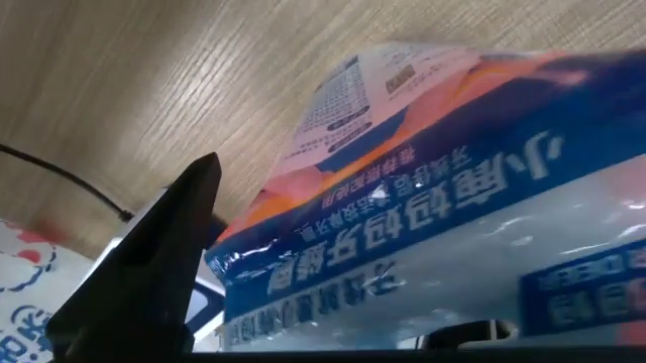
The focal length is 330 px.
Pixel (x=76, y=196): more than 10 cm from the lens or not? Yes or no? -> Yes.
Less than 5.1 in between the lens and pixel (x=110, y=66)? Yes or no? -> No.
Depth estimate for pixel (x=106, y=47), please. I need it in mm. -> About 219 mm.
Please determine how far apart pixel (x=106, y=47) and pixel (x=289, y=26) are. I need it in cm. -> About 12.7 cm.
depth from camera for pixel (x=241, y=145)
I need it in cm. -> About 23.8 cm.
